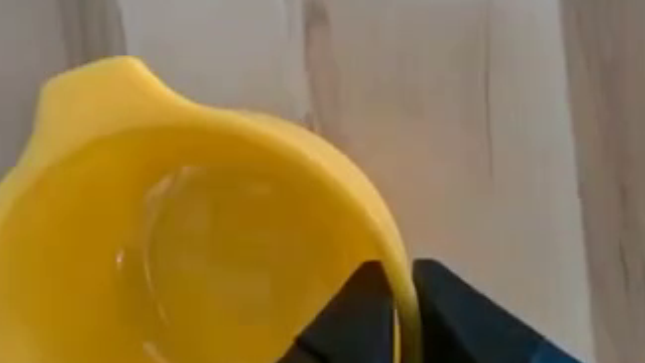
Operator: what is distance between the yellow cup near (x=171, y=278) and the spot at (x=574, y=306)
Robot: 8.2 cm
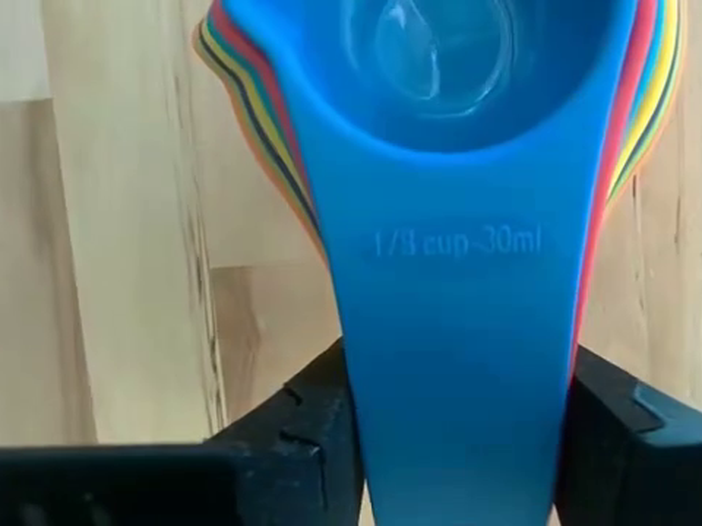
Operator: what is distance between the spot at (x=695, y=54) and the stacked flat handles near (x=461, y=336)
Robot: 12.3 cm
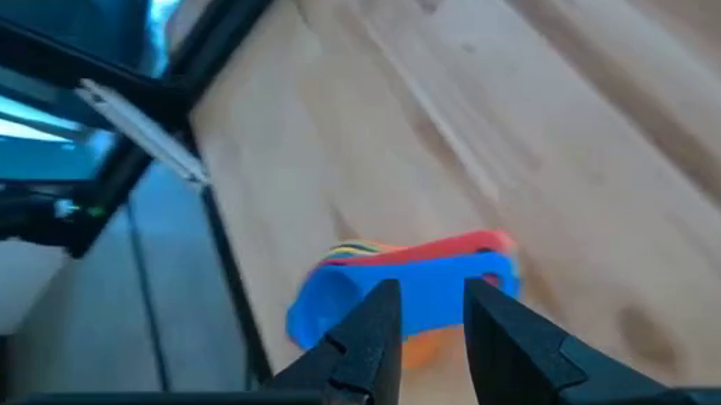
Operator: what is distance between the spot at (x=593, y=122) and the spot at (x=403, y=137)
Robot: 13.4 cm
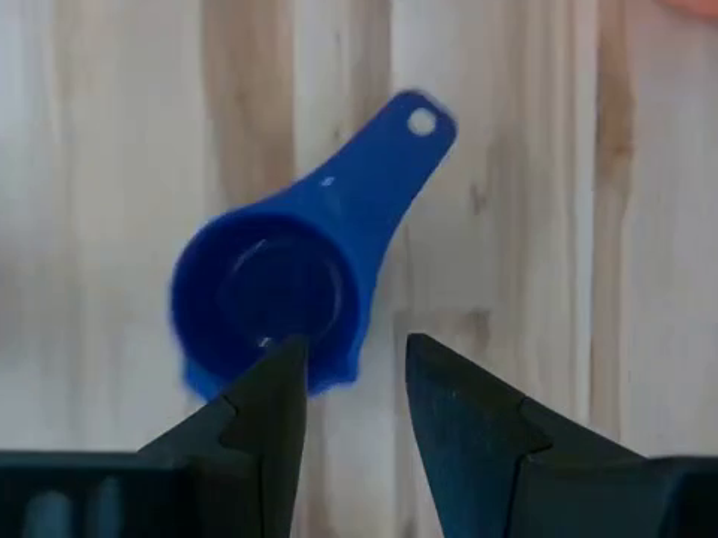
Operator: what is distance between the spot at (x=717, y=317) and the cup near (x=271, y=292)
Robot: 19.9 cm
